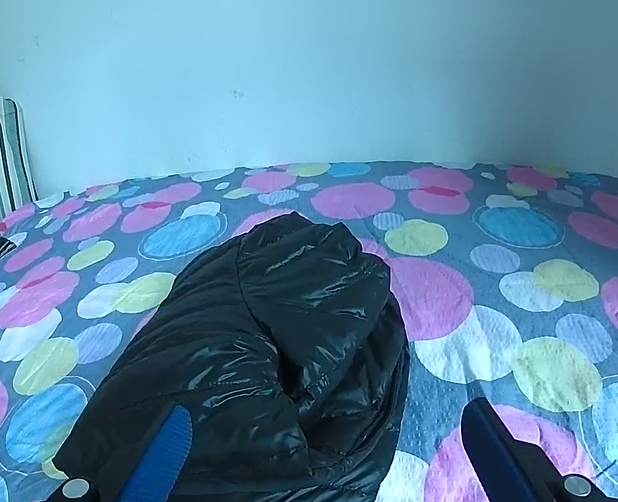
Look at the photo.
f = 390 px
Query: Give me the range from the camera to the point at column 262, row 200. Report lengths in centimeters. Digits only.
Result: 75.3
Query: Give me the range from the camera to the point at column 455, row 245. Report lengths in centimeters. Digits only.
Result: 54.8
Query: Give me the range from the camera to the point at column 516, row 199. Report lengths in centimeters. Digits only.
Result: 67.7
